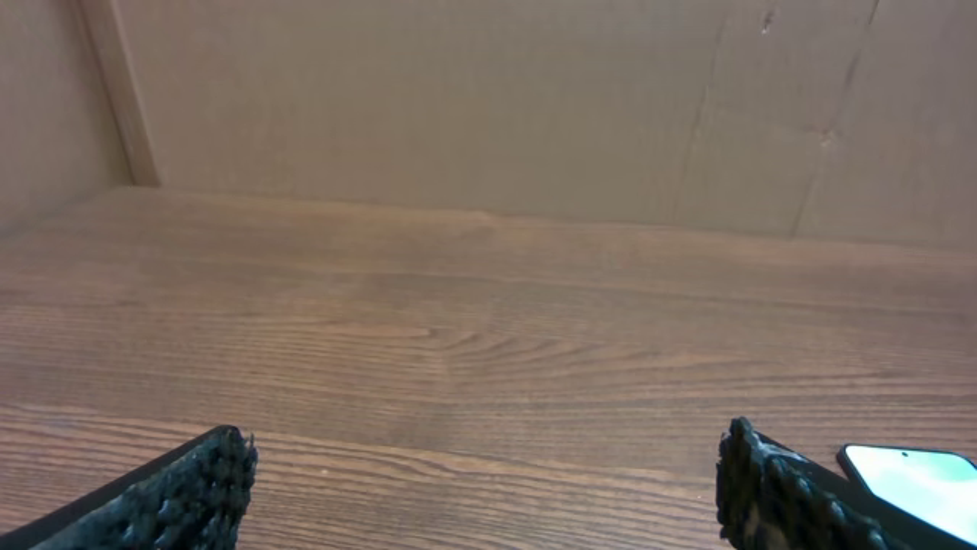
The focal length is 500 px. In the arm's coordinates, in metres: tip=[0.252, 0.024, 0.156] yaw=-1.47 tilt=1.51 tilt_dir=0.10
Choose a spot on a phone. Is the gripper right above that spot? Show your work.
Phone: at (921, 478)
Spot straight below the gripper: below the picture
Error right in the picture ≈ 0.270 m
Error up in the picture ≈ 0.132 m
Picture right, in the arm's axes = (cos(yaw), sin(yaw)) = (cos(-1.47), sin(-1.47)) = (0.101, -0.995)
Picture up, in the arm's axes = (-sin(yaw), cos(yaw)) = (0.995, 0.101)
Move = error right × picture right + error up × picture up = 0.270 × (0.101, -0.995) + 0.132 × (0.995, 0.101) = (0.159, -0.255) m
Target = tip + move = (0.252, 0.024) + (0.159, -0.255) = (0.411, -0.231) m
Distance to move = √(0.159² + (-0.255)²) = 0.301 m
Lined up (within 0.02 m)? 0.301 ≥ 0.02, so no
